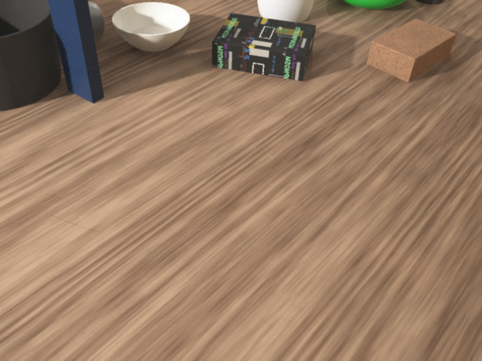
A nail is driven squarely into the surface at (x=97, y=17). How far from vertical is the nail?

90 deg

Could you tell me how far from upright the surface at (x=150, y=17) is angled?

36 deg

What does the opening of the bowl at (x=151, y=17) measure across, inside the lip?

0.081 m

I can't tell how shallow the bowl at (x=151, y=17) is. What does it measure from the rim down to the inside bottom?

0.023 m

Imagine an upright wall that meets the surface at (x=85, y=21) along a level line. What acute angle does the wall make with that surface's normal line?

90 deg

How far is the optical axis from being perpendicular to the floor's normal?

42 deg

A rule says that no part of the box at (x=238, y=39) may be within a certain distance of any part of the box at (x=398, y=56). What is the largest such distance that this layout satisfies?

0.062 m

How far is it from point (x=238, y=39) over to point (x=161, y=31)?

0.108 m

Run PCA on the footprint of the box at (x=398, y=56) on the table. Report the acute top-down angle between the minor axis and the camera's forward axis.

45 deg

